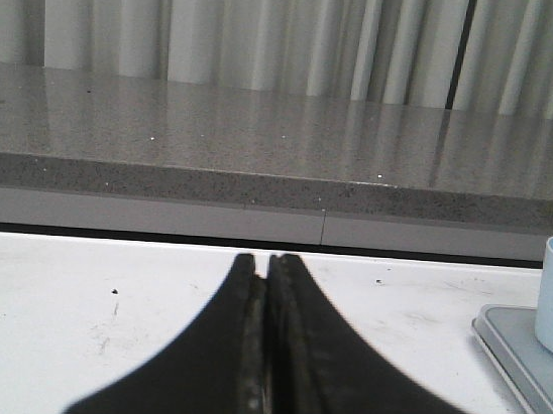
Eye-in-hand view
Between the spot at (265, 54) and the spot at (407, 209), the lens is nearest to the spot at (407, 209).
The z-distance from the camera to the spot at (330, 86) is 1171 millimeters.
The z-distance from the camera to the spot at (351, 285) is 550 millimeters.
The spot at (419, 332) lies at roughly 482 millimeters from the camera.
